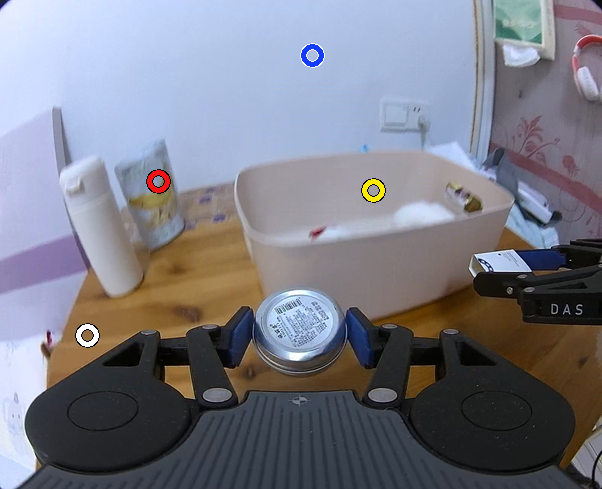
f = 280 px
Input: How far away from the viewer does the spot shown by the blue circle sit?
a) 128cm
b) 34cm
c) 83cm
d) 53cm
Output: d
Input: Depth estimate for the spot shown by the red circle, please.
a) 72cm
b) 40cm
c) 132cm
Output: b
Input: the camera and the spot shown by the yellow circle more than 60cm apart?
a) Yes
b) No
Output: b
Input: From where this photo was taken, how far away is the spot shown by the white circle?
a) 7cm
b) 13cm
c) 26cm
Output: c
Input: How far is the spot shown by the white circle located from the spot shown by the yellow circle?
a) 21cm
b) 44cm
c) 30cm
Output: b
